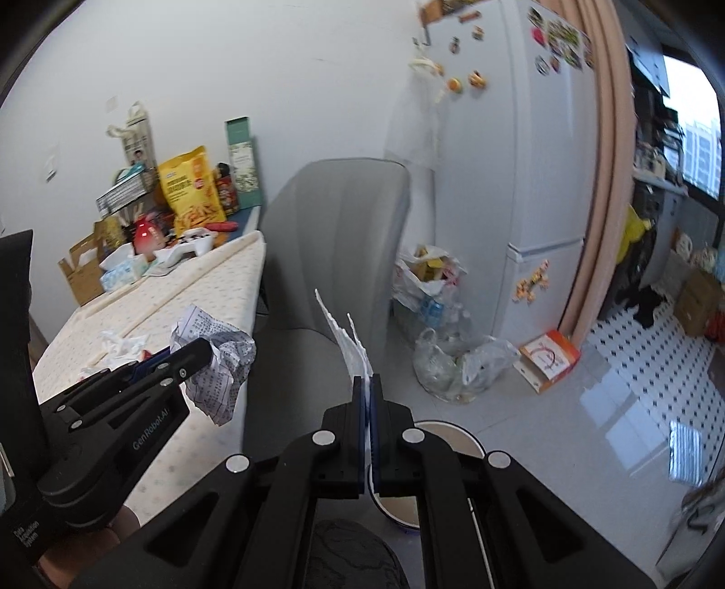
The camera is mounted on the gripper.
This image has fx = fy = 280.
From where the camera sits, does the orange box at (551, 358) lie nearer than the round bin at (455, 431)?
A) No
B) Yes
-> A) No
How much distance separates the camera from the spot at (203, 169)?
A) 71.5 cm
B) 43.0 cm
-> A) 71.5 cm
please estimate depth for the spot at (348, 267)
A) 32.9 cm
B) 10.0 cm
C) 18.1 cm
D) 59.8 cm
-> D) 59.8 cm
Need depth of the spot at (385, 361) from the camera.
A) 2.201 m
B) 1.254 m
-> B) 1.254 m
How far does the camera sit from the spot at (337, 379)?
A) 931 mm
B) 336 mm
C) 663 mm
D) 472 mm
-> C) 663 mm
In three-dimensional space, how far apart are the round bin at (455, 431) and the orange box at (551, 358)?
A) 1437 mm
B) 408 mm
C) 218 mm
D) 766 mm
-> D) 766 mm
